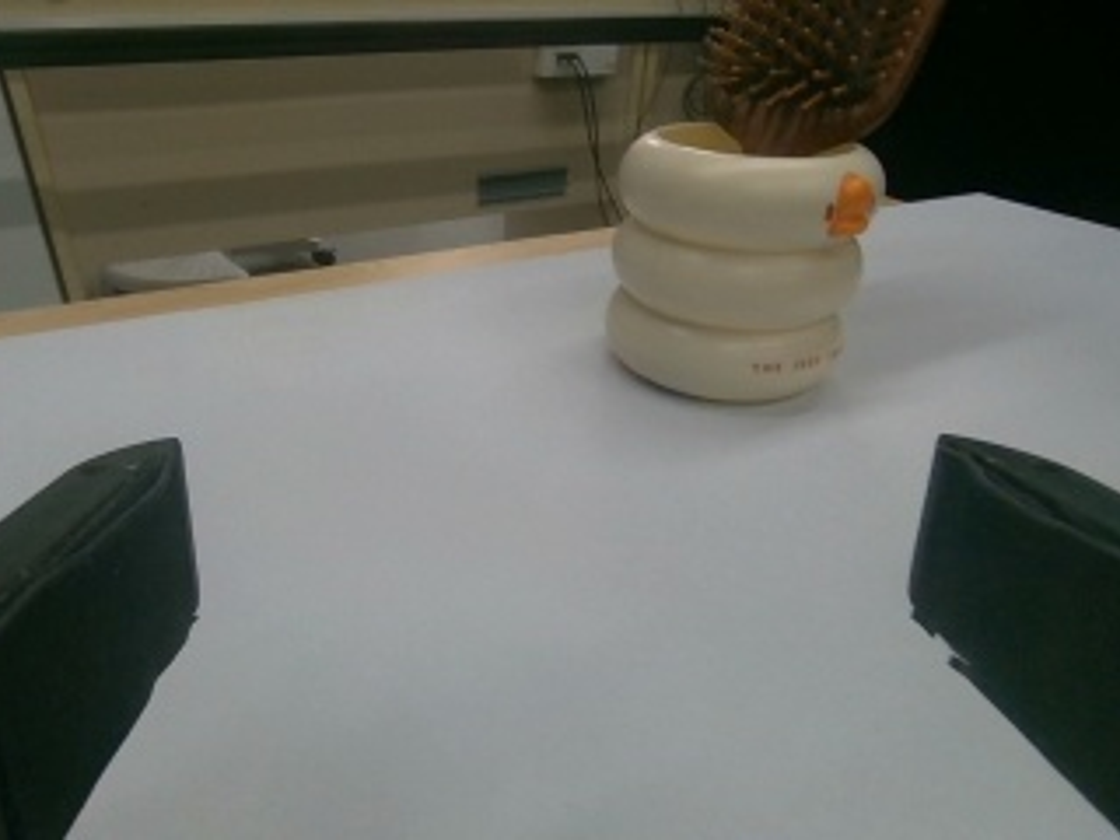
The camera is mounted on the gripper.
> relative to the brush located at (810,61), is the cream holder located at (733,239) down or up in the photo
down
> Is the cream holder located at (733,239) narrow enough for gripper fingers that max out at 0.04 m?
nope
> Determine whether the brush located at (810,61) must move left or right to become horizontally centred in the image.
left
